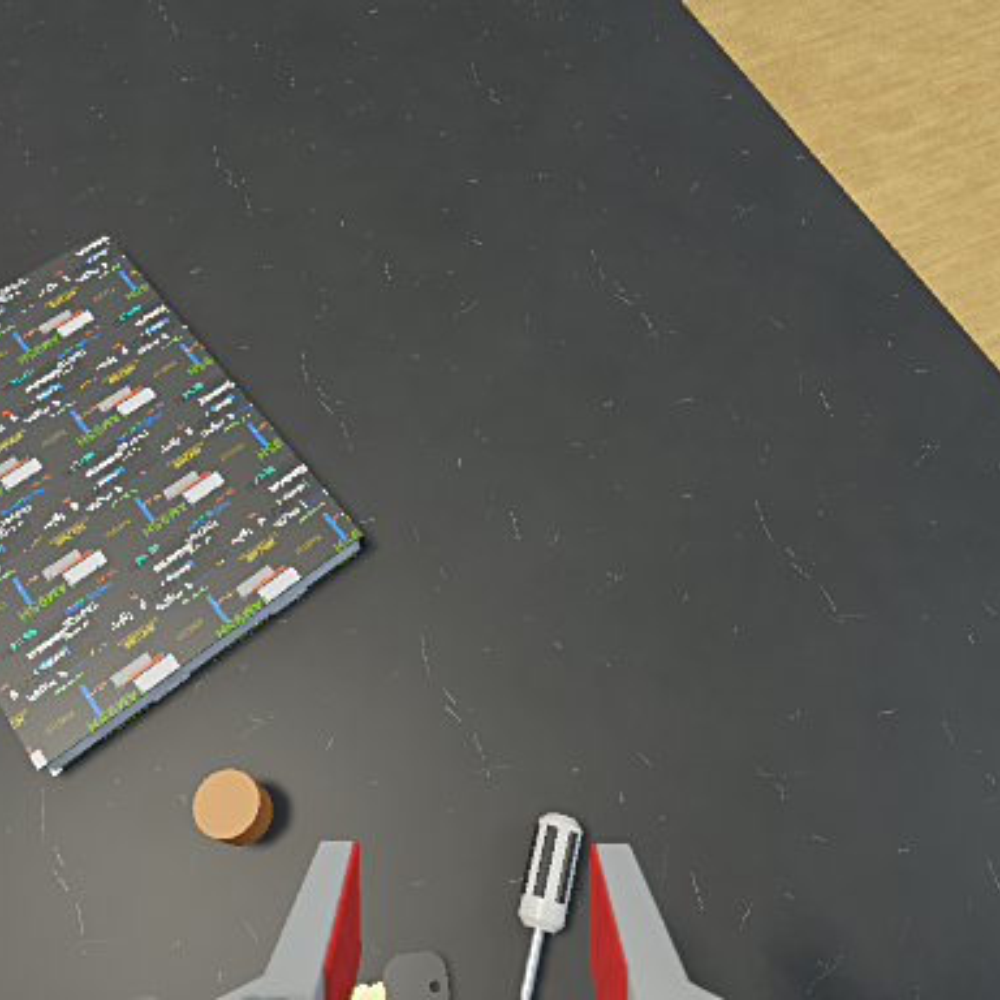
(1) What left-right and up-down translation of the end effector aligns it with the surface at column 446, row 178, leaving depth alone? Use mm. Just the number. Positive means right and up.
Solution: -16, 198
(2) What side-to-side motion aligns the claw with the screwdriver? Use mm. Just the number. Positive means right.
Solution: 28
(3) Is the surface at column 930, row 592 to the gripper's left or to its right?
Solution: right
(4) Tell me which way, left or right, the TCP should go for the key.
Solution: left
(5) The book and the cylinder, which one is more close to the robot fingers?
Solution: cylinder
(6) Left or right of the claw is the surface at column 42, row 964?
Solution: left
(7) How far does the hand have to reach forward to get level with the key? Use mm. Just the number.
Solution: 159
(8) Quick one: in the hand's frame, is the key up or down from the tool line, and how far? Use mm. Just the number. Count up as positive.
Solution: -136
